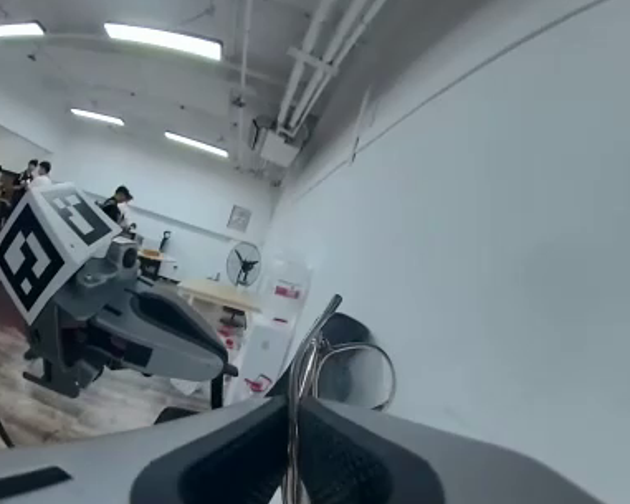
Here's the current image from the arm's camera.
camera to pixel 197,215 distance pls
513.9 cm
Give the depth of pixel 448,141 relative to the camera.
80.8 cm
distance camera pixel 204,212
517.8 cm
